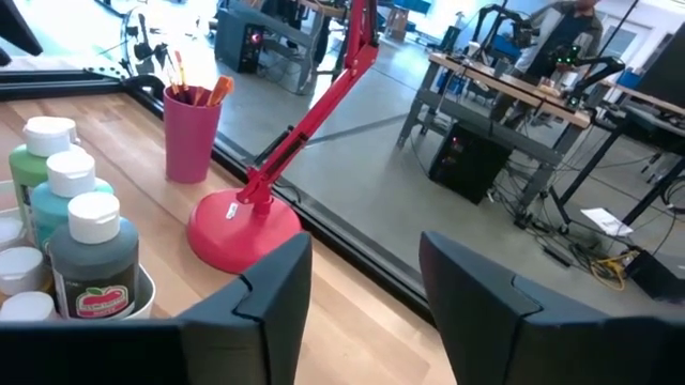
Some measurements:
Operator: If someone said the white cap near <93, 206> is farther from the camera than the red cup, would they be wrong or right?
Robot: wrong
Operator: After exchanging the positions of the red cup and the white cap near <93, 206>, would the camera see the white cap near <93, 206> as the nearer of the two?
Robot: no
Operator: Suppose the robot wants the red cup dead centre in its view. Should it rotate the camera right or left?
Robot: left
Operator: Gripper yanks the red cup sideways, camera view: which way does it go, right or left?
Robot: right
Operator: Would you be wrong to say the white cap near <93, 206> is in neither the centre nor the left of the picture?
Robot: yes
